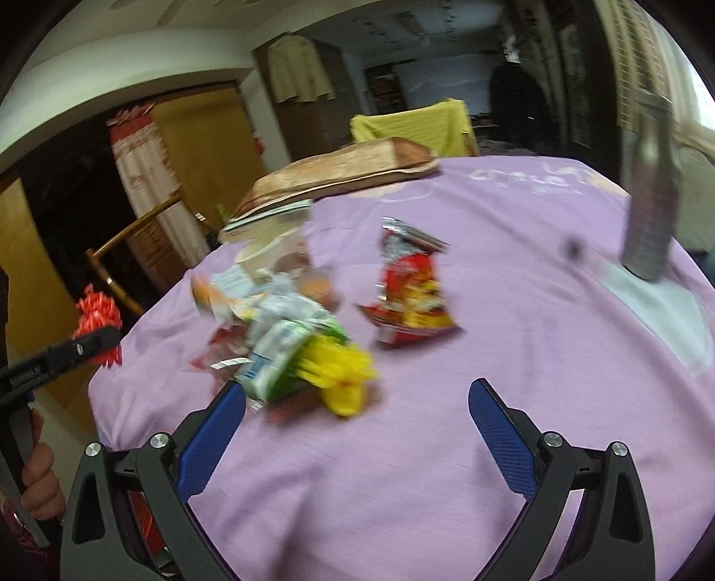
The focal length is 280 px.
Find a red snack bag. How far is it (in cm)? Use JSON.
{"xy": [408, 311], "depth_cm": 21.2}
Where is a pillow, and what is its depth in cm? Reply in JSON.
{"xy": [358, 166], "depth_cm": 63.7}
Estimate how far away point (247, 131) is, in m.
2.098
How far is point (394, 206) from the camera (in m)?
0.484
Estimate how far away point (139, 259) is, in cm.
83.3
